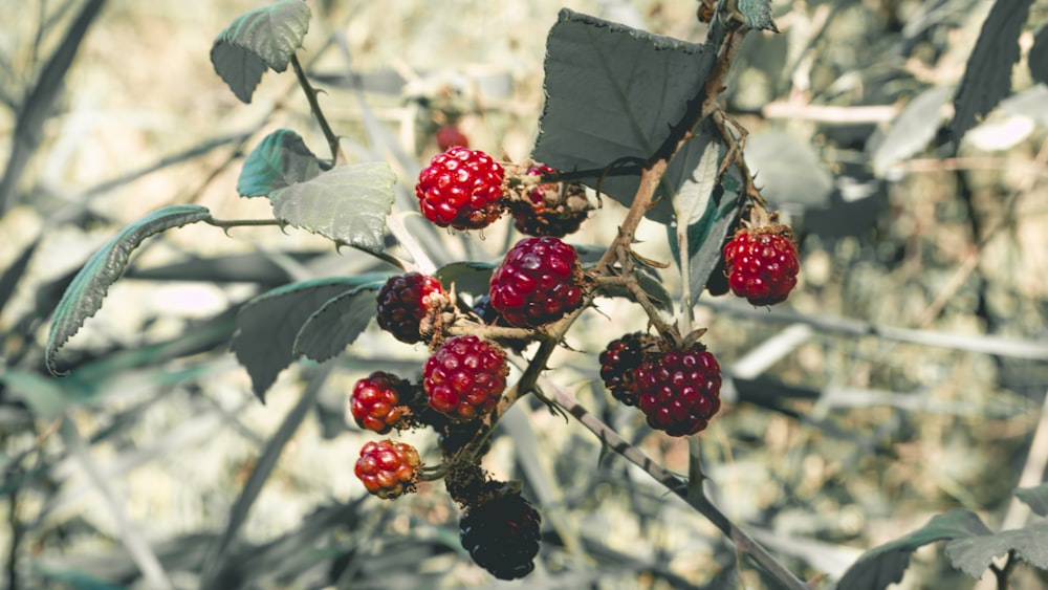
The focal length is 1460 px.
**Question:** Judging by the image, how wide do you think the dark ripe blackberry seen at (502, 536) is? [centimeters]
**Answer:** 1.3 centimeters

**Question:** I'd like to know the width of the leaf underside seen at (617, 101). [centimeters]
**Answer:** 3.1 centimeters

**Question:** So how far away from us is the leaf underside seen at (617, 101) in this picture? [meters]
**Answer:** 0.224 meters

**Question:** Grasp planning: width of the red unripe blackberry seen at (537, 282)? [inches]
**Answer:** 0.6 inches

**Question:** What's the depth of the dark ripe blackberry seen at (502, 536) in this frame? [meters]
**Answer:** 0.235 meters

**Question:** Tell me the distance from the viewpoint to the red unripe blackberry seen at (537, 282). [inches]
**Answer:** 8.4 inches

